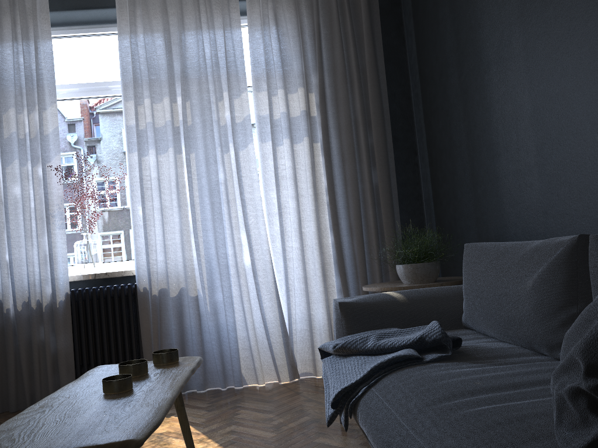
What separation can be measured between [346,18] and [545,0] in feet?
5.88

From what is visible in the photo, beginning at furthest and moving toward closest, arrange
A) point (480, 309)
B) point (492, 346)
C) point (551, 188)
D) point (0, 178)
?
point (0, 178)
point (551, 188)
point (480, 309)
point (492, 346)

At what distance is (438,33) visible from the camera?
10.6 feet

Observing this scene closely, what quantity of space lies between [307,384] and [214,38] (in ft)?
7.84

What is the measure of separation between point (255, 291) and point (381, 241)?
932 mm

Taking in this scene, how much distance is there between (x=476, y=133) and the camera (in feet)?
9.26

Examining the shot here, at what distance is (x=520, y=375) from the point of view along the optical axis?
143 centimetres

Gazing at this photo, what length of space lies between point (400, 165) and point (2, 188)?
2.74 metres

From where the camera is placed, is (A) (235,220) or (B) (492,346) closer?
(B) (492,346)

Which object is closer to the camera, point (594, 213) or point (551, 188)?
point (594, 213)

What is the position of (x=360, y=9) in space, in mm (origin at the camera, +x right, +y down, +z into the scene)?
(434, -1590, 3683)

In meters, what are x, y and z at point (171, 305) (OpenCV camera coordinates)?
(-0.84, 0.49, 3.41)

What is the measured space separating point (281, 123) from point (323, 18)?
2.66ft

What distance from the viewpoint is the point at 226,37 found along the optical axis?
139 inches

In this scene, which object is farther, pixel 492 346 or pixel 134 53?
pixel 134 53

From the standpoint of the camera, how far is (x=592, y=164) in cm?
188

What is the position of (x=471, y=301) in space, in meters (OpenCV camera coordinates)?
(0.69, 0.28, 2.08)

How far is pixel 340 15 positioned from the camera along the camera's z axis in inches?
144

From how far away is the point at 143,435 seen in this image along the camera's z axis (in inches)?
32.8

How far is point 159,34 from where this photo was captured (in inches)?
140

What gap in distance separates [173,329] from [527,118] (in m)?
2.43

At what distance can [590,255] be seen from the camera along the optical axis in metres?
1.40

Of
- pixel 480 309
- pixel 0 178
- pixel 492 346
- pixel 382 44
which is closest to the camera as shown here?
pixel 492 346
